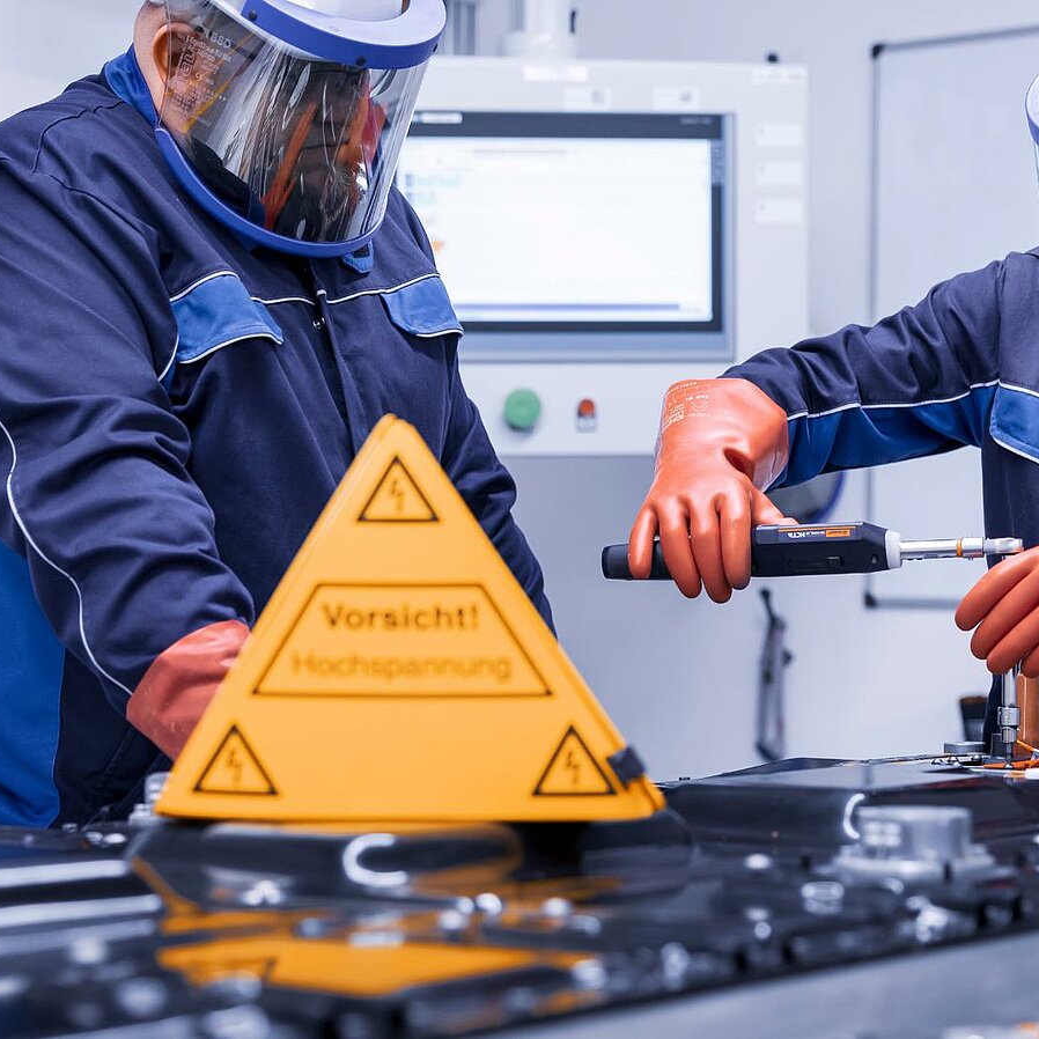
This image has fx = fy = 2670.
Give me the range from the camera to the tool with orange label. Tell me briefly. Looks like 2.2 metres.
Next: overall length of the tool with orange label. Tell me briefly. Probably 0.3 metres.
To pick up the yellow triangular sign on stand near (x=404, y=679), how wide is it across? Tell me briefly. About 0.3 metres across.
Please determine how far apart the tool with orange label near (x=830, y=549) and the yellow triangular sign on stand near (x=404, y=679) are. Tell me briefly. Estimated: 0.7 metres.
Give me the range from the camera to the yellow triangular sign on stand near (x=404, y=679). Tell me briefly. About 1.6 metres from the camera.
